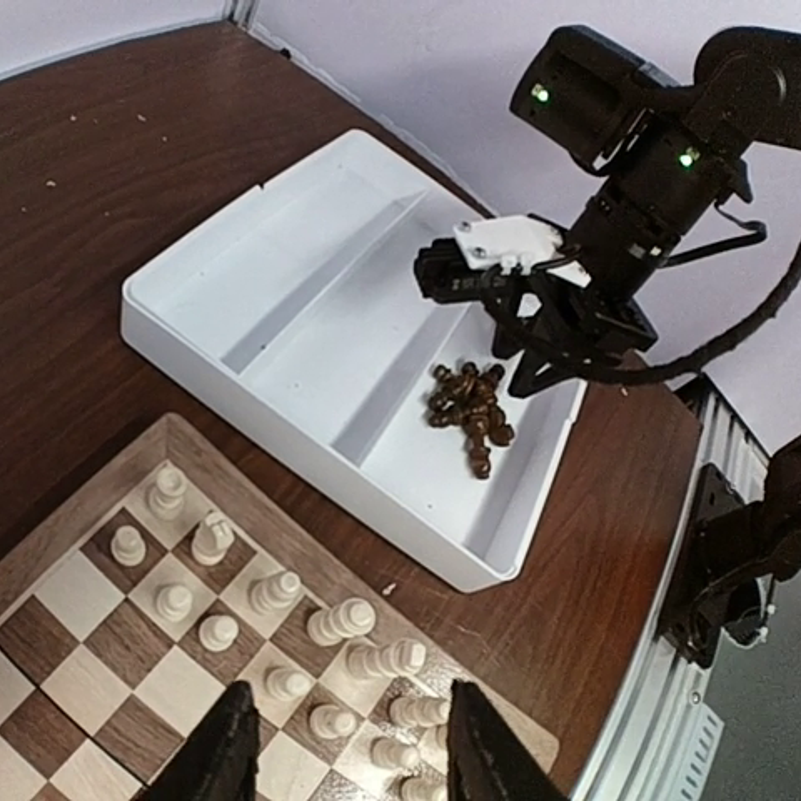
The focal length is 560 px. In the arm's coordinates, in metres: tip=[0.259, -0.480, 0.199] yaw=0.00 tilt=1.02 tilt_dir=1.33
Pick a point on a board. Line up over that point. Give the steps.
Board: at (75, 658)
Spot straight below the gripper: (215, 713)
Offset right in the picture ≈ -0.066 m
Offset up in the picture ≈ 0.016 m
Picture right, in the arm's axes = (cos(yaw), sin(yaw)) = (cos(0.00), sin(0.00)) = (1.000, 0.000)
Picture up, in the arm's axes = (-sin(yaw), cos(yaw)) = (0.000, 1.000)
Move = offset right × picture right + offset up × picture up = -0.066 × (1.000, 0.000) + 0.016 × (0.000, 1.000) = (-0.066, 0.016) m
Goal = tip + move = (0.259, -0.480) + (-0.066, 0.016) = (0.193, -0.464) m
Distance to move = √((-0.066)² + 0.016²) = 0.068 m
Already lined up (within 0.02 m)? 0.068 ≥ 0.02, so no
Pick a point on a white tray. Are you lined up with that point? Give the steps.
White tray: at (287, 312)
Spot straight below the gripper: (215, 713)
Offset right in the picture ≈ 0.019 m
Offset up in the picture ≈ 0.245 m
Picture right, in the arm's axes = (cos(yaw), sin(yaw)) = (cos(0.00), sin(0.00)) = (1.000, 0.000)
Picture up, in the arm's axes = (-sin(yaw), cos(yaw)) = (0.000, 1.000)
Move = offset right × picture right + offset up × picture up = 0.019 × (1.000, 0.000) + 0.245 × (0.000, 1.000) = (0.019, 0.245) m
Goal = tip + move = (0.259, -0.480) + (0.019, 0.245) = (0.278, -0.235) m
Distance to move = √(0.019² + 0.245²) = 0.246 m
Lined up (within 0.02 m)? 0.246 ≥ 0.02, so no
